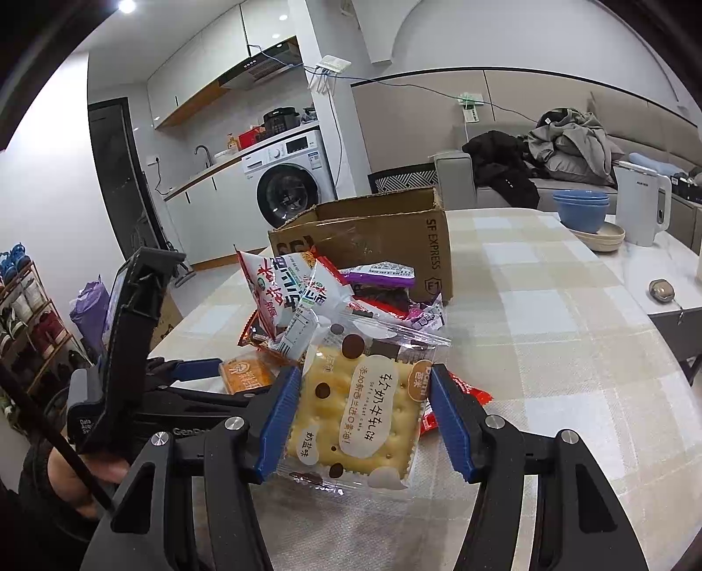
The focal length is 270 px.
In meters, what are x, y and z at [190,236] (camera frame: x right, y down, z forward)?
(-1.822, -0.709, 2.332)

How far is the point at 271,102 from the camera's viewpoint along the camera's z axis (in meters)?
1.943

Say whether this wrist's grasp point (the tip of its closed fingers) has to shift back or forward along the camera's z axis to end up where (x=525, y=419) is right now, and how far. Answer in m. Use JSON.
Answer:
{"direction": "forward", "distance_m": 0.022}

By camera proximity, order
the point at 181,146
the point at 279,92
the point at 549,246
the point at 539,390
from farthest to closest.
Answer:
the point at 181,146, the point at 279,92, the point at 549,246, the point at 539,390

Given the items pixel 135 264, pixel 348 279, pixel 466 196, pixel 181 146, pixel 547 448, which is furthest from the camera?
pixel 181 146

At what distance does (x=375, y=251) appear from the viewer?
0.886ft

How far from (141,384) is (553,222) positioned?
0.639 m

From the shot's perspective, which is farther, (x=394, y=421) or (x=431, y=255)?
(x=431, y=255)

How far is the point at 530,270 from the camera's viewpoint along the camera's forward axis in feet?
1.004

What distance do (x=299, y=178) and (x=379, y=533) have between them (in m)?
1.831

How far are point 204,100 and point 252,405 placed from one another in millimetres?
3281

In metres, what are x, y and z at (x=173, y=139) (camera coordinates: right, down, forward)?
(-2.249, -1.950, 2.130)

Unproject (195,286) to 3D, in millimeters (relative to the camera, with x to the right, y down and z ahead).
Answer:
(-1564, -159, 2152)

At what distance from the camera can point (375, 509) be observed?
127mm

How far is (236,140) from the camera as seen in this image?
2119 millimetres

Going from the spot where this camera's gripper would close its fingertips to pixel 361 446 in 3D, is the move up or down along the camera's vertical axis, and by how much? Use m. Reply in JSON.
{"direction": "down", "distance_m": 0.023}

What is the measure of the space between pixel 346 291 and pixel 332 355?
0.320 ft

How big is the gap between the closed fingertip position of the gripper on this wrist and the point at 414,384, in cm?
2.8

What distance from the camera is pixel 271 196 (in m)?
1.739

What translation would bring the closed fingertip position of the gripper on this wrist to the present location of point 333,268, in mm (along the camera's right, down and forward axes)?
(-27, -66, 94)

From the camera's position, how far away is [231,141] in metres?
2.096

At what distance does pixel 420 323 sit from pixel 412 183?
2196 millimetres

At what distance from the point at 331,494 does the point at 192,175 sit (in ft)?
11.575

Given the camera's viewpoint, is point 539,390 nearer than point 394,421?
No

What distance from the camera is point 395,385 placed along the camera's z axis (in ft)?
0.365

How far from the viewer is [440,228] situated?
241 mm
